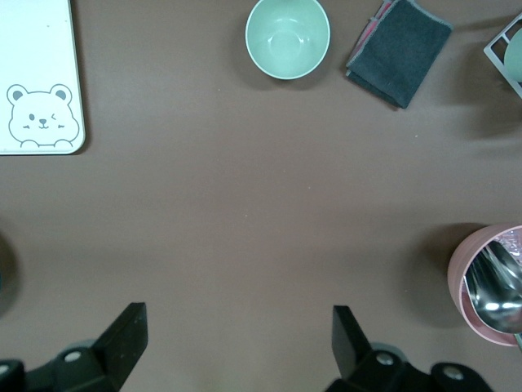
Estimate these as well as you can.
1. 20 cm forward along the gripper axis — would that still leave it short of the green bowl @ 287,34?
yes
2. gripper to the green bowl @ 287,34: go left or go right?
Right.
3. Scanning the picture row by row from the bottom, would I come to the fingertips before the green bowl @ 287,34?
Yes.
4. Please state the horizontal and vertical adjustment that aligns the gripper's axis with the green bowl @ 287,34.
Right: 5.1 cm / up: 26.8 cm.
